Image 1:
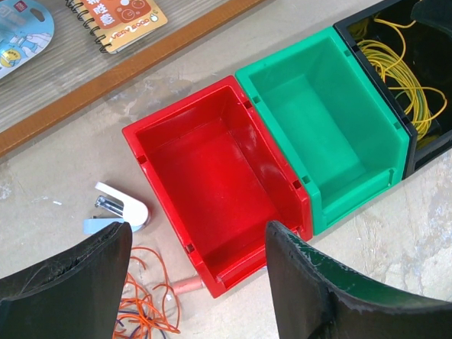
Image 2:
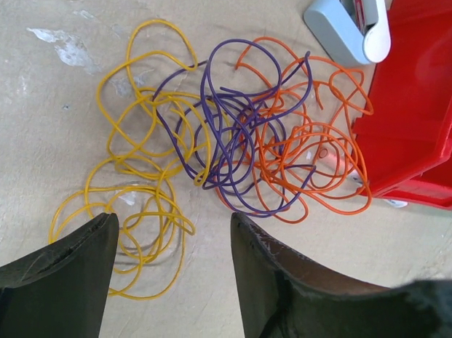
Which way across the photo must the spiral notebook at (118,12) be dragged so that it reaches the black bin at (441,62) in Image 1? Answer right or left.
right
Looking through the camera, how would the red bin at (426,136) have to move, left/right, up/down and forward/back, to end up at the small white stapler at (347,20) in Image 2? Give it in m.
left 0.050 metres / up 0.084 metres / forward 0.009 metres
